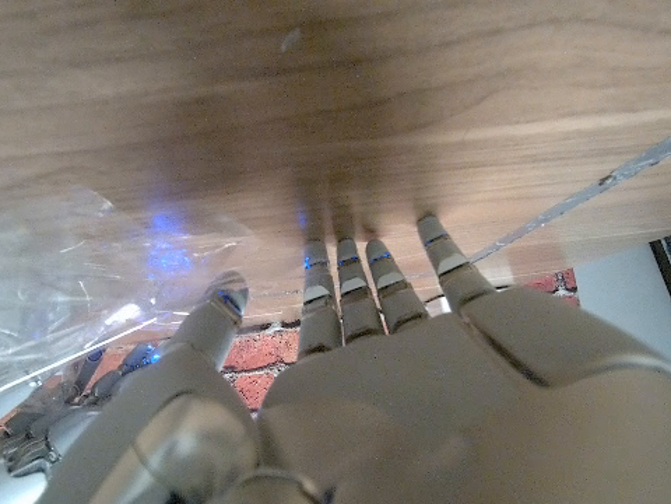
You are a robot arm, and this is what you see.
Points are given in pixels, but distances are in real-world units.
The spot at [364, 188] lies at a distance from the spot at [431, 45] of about 2.5 in.
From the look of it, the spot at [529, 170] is 5.8 in from the camera.
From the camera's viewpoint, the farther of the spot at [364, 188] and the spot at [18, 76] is the spot at [364, 188].
